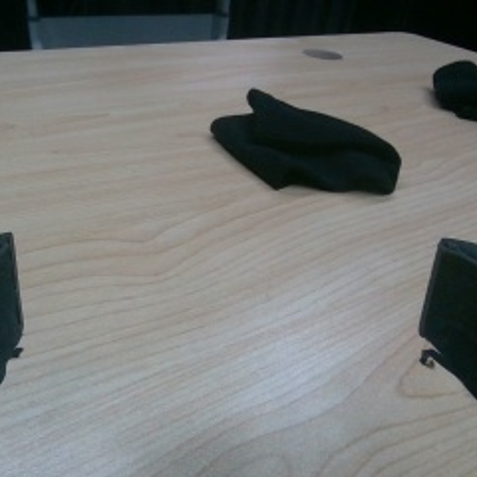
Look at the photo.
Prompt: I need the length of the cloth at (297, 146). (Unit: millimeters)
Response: Around 127 mm.

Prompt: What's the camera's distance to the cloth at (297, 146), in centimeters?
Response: Around 28.2 cm.

